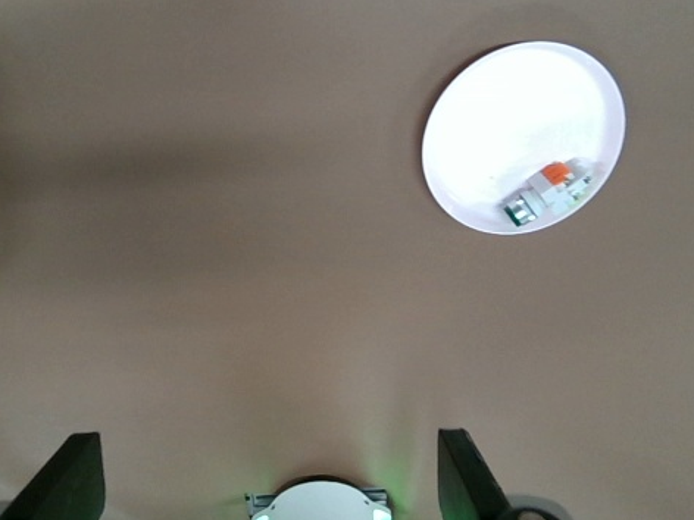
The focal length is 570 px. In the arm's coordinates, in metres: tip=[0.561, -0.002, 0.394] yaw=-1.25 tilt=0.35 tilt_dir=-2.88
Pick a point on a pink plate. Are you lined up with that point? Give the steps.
Pink plate: at (497, 130)
Where the gripper would land: (299, 104)
Offset right in the image ≈ 0.184 m
Offset up in the image ≈ -0.025 m
Image right, in the arm's axes = (cos(yaw), sin(yaw)) = (cos(-1.25), sin(-1.25)) = (0.315, -0.949)
Image up, in the arm's axes = (-sin(yaw), cos(yaw)) = (0.949, 0.315)
Move = offset right × image right + offset up × image up = 0.184 × (0.315, -0.949) + (-0.025) × (0.949, 0.315) = (0.034, -0.182) m
Target = tip + move = (0.561, -0.002) + (0.034, -0.182) = (0.595, -0.184) m
Length of the move = √(0.034² + (-0.182)²) = 0.185 m
Lined up (within 0.02 m)? 0.185 ≥ 0.02, so no
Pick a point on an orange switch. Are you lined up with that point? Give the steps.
Orange switch: at (547, 191)
Where the gripper would land: (299, 104)
Offset right in the image ≈ 0.229 m
Offset up in the image ≈ -0.076 m
Image right, in the arm's axes = (cos(yaw), sin(yaw)) = (cos(-1.25), sin(-1.25)) = (0.315, -0.949)
Image up, in the arm's axes = (-sin(yaw), cos(yaw)) = (0.949, 0.315)
Move = offset right × image right + offset up × image up = 0.229 × (0.315, -0.949) + (-0.076) × (0.949, 0.315) = (0.000, -0.241) m
Target = tip + move = (0.561, -0.002) + (0.000, -0.241) = (0.561, -0.243) m
Length of the move = √(0.000² + (-0.241)²) = 0.241 m
Lined up (within 0.02 m)? 0.241 ≥ 0.02, so no
